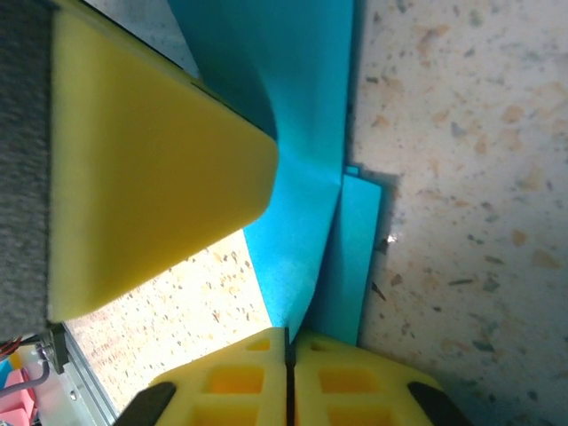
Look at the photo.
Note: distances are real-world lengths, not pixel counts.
As the crow flies, point column 273, row 35 to point column 357, row 199 is 1.5 in.
As the crow flies, point column 4, row 148 to point column 325, row 367 is 2.4 in.
As the crow flies, point column 52, row 400 to point column 464, row 316 is 23.7 in.
Looking through the camera, point column 325, row 367 is about 2.7 in away.
